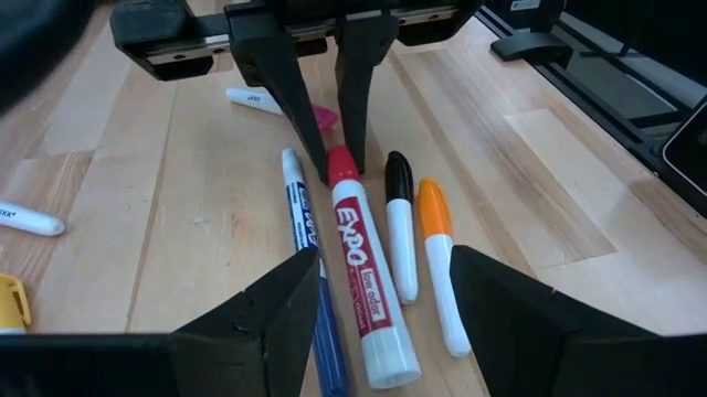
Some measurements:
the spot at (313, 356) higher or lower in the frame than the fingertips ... lower
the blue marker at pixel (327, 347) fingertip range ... 1.8 inches
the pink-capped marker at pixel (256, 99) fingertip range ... 7.1 inches
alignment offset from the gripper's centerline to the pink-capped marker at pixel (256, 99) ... left by 3.1 inches, up by 1.5 inches
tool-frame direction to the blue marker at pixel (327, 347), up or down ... down
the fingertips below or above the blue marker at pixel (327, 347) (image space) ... above
